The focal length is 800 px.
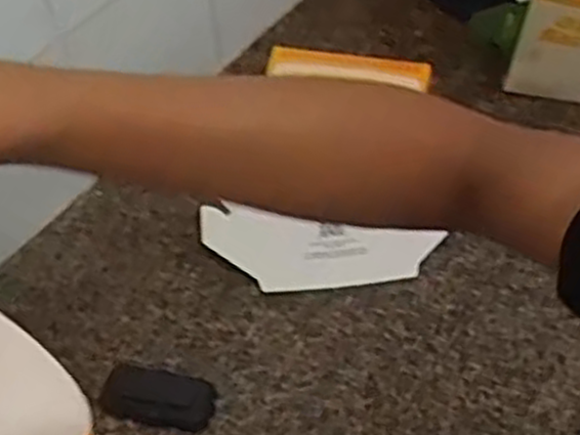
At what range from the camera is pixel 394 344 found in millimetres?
813

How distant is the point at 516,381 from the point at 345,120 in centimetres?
50.0

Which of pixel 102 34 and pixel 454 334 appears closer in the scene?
pixel 454 334

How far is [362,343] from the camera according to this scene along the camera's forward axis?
81.8 cm

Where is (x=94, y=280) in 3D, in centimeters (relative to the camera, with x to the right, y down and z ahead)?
(-21.0, 7.0, 87.8)

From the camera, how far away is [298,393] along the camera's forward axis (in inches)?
31.09

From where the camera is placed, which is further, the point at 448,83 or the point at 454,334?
the point at 448,83

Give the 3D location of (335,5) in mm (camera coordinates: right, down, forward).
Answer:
(61, -278, 1077)

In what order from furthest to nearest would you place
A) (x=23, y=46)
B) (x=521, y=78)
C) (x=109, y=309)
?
(x=521, y=78)
(x=109, y=309)
(x=23, y=46)

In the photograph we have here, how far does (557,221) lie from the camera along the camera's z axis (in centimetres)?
38.7

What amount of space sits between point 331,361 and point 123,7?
0.468 meters

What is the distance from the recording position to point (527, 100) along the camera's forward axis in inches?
38.99

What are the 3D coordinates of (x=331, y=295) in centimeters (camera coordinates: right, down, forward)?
(4.4, 8.3, 84.3)

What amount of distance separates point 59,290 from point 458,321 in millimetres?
425

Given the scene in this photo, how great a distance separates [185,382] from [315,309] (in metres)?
0.153

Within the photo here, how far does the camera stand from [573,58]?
0.892 meters

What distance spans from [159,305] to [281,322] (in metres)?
0.131

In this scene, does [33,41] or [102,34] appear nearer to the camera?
[33,41]

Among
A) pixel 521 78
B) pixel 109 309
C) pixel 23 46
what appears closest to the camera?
pixel 23 46

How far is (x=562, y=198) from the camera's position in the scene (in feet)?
1.241

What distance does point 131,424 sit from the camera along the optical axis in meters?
0.779

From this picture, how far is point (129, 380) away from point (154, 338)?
0.051 metres

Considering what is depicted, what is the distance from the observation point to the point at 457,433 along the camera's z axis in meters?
0.757
